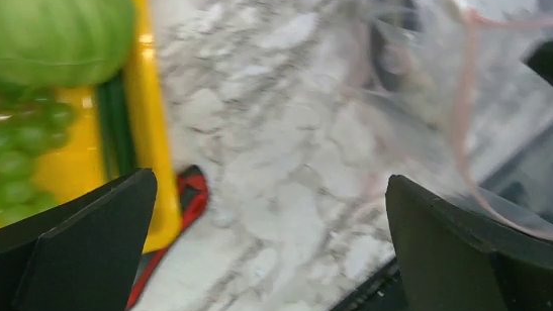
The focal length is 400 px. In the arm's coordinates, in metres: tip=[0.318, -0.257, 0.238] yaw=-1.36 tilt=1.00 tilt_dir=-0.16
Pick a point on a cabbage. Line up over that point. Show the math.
Cabbage: at (45, 16)
Spot straight below the gripper: (168, 167)
Error right in the picture ~ -0.077 m
Error up in the picture ~ 0.085 m
Picture right, in the arm's axes = (cos(yaw), sin(yaw)) = (cos(-1.36), sin(-1.36)) = (0.209, -0.978)
Picture up, in the arm's axes = (-sin(yaw), cos(yaw)) = (0.978, 0.209)
Move = error right * picture right + error up * picture up = -0.077 * (0.209, -0.978) + 0.085 * (0.978, 0.209) = (0.067, 0.093) m
Goal = tip + move = (0.318, -0.257) + (0.067, 0.093) = (0.385, -0.164) m
Length of the move = sqrt(0.067**2 + 0.093**2) = 0.115 m
Lined up before moving (within 0.02 m)? 0.115 >= 0.02, so no
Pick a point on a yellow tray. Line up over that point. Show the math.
Yellow tray: at (71, 171)
Spot straight below the gripper: (168, 167)
Error right in the picture ~ -0.061 m
Error up in the picture ~ -0.004 m
Picture right, in the arm's axes = (cos(yaw), sin(yaw)) = (cos(-1.36), sin(-1.36)) = (0.209, -0.978)
Picture up, in the arm's axes = (-sin(yaw), cos(yaw)) = (0.978, 0.209)
Move = error right * picture right + error up * picture up = -0.061 * (0.209, -0.978) + (-0.004) * (0.978, 0.209) = (-0.017, 0.059) m
Goal = tip + move = (0.318, -0.257) + (-0.017, 0.059) = (0.301, -0.198) m
Length of the move = sqrt((-0.017)**2 + 0.059**2) = 0.061 m
Lined up before moving (within 0.02 m)? 0.061 >= 0.02, so no
